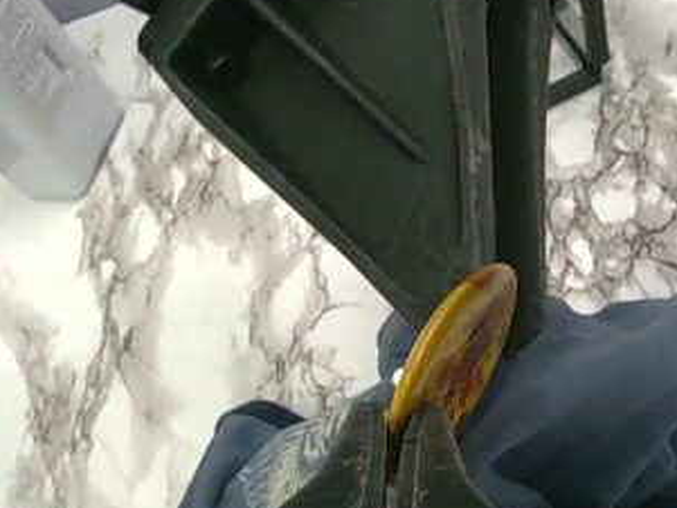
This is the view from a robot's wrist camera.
Estimate the real-world distance between pixel column 23, row 347 and pixel column 473, row 10.
399mm

Of the two, pixel column 473, row 10 and pixel column 39, row 349, which one is farther back?
pixel column 39, row 349

Need depth of pixel column 149, row 441 from the camera.
433mm

Which is closer: pixel column 23, row 347, pixel column 223, row 68?
pixel column 223, row 68

Is pixel column 131, row 273 less than 200mm from the camera?
nope

Tell me how far it is between pixel column 223, row 68 and pixel column 131, row 273.
335mm

Find the depth of pixel column 84, row 91.
540mm

